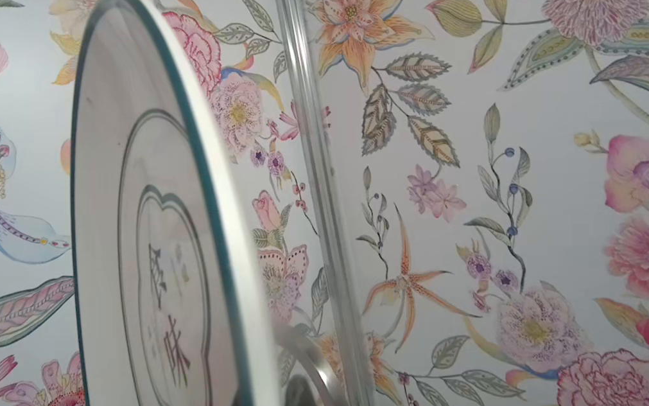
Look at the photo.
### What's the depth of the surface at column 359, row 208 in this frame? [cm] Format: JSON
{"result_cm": 80.8}

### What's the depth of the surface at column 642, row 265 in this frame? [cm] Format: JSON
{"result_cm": 57.0}

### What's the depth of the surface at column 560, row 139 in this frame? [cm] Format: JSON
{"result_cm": 58.6}

